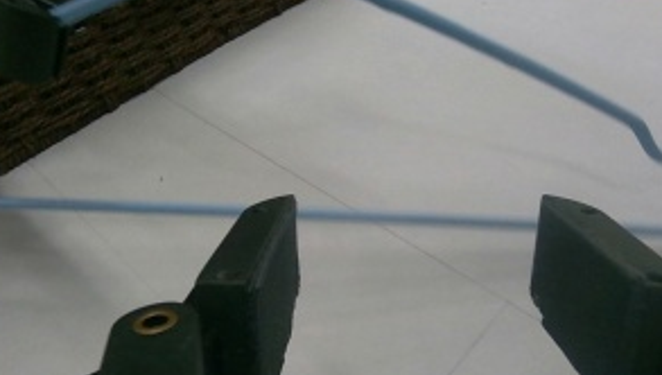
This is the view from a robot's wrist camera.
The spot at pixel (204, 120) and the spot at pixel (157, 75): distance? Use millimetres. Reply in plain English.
Close to 67 mm.
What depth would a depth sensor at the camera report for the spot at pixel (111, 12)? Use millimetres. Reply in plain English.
Maybe 325 mm.
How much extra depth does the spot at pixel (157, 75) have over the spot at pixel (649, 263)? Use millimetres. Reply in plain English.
The spot at pixel (157, 75) sits 288 mm further back.
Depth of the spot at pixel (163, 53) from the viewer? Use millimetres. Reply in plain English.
The camera is 358 mm from the spot at pixel (163, 53).
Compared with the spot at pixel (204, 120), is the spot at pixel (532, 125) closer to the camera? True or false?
true
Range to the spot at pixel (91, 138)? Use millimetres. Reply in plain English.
I'd estimate 329 mm.
